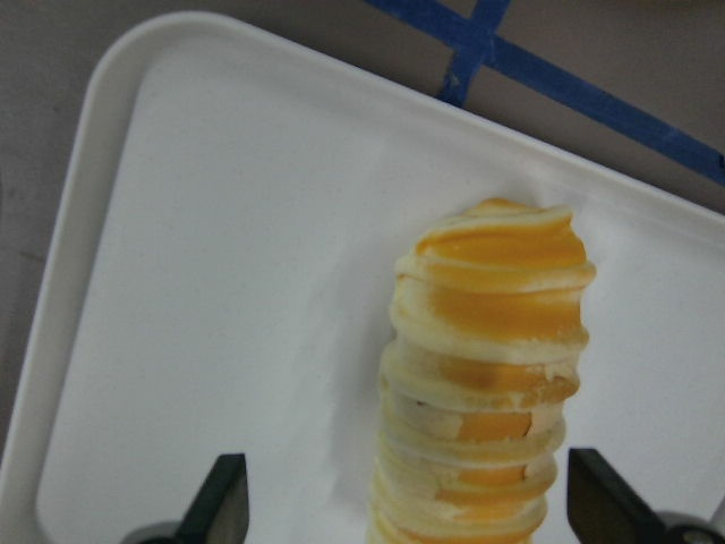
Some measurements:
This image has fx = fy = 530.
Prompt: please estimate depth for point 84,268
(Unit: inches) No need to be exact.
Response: The depth is 7 in.

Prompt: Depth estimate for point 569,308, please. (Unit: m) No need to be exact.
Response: Roughly 0.16 m from the viewpoint.

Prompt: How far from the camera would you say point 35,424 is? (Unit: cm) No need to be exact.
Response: It's about 19 cm away.

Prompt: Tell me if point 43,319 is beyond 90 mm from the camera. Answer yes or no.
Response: Yes

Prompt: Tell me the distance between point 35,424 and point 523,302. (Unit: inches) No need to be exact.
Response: ~7 in

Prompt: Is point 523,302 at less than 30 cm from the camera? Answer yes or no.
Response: Yes

